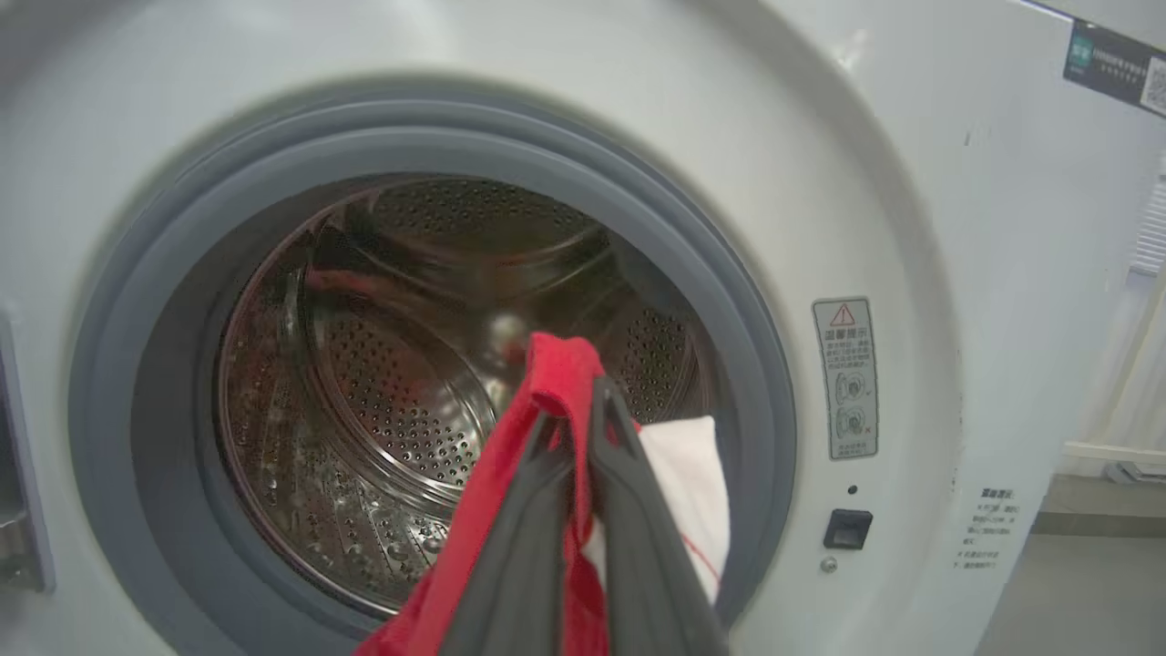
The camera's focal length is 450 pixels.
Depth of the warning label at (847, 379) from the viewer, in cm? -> About 21.6 cm
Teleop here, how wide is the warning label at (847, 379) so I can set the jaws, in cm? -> About 2.6 cm
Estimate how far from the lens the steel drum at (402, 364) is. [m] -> About 0.561 m
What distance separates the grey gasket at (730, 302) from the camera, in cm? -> About 20.4 cm
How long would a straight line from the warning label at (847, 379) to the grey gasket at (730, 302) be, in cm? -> About 7.4 cm
